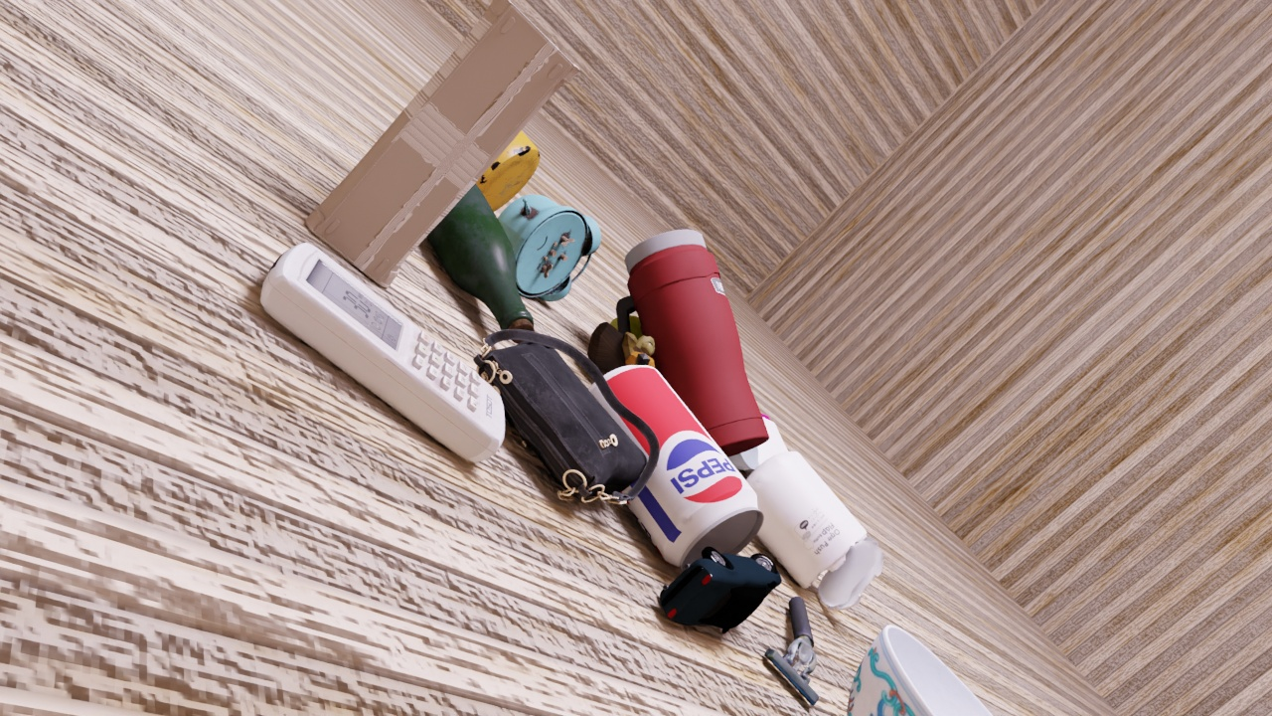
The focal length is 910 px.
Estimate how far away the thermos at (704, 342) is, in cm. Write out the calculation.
Edge pixels: (658, 234), (731, 455)
True size across the line of sight: about 21.0 cm
Size in pixels = sqrt((731 - 658)^2 + (455 - 234)^2) = 233 px
Depth = focal length * true size / size in pixels = 910 * 21.0 / 233 = 82.0 cm
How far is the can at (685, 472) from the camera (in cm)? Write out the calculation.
Edge pixels: (606, 372), (737, 553)
True size across the line of sight: about 14.5 cm
Size in pixels = sqrt((737 - 606)^2 + (553 - 372)^2) = 223 px
Depth = focal length * true size / size in pixels = 910 * 14.5 / 223 = 59.2 cm
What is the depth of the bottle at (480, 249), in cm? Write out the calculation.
Edge pixels: (456, 203), (532, 329)
True size across the line of sight: about 10.9 cm
Size in pixels = sqrt((532 - 456)^2 + (329 - 203)^2) = 147 px
Depth = focal length * true size / size in pixels = 910 * 10.9 / 147 = 67.5 cm
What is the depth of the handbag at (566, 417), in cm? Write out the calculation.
Edge pixels: (506, 330), (625, 504)
True size across the line of sight: about 12.4 cm
Size in pixels = sqrt((625 - 506)^2 + (504 - 330)^2) = 211 px
Depth = focal length * true size / size in pixels = 910 * 12.4 / 211 = 53.5 cm
